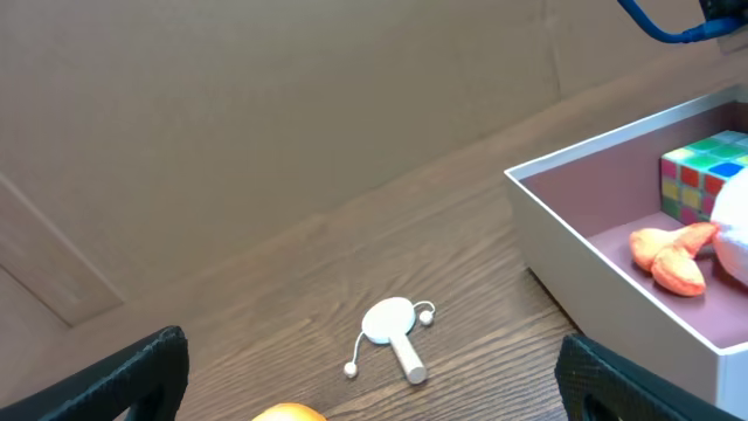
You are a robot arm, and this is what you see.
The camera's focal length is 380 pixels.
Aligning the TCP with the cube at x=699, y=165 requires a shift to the right.
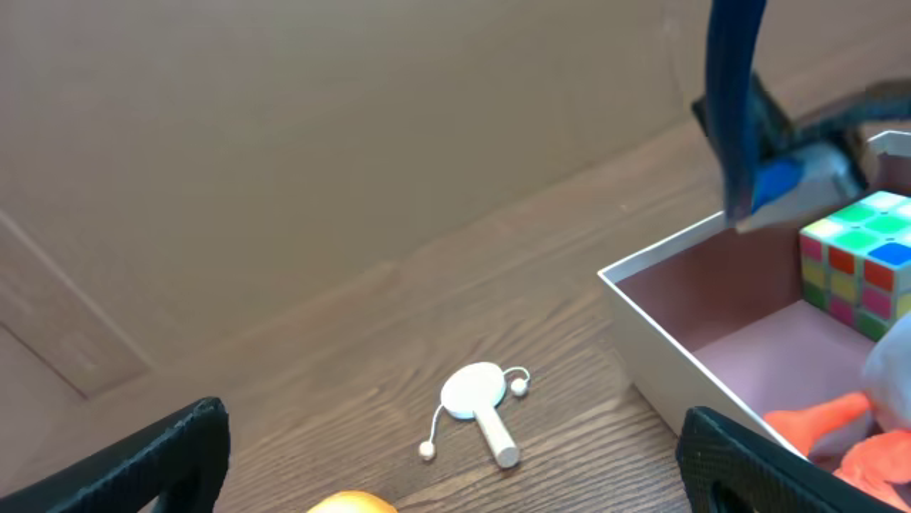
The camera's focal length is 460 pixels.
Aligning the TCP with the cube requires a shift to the right.
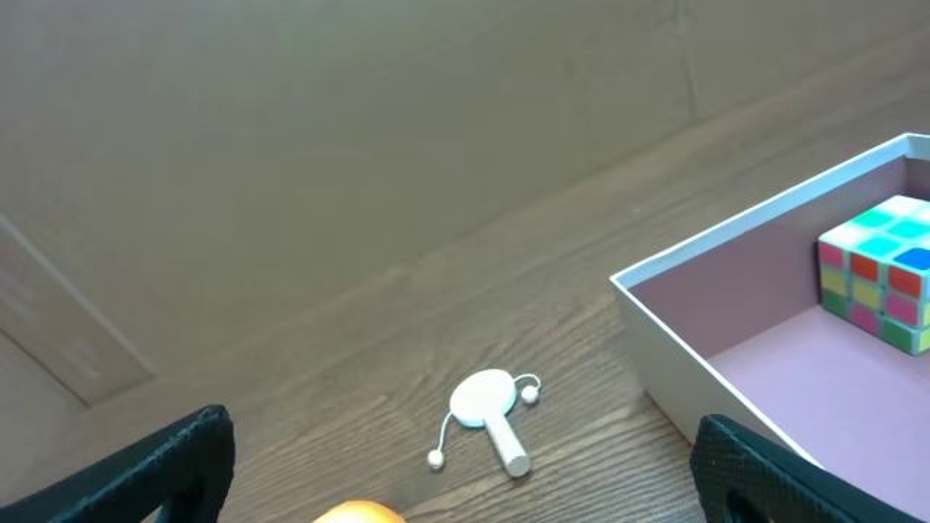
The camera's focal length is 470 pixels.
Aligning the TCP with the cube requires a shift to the right.
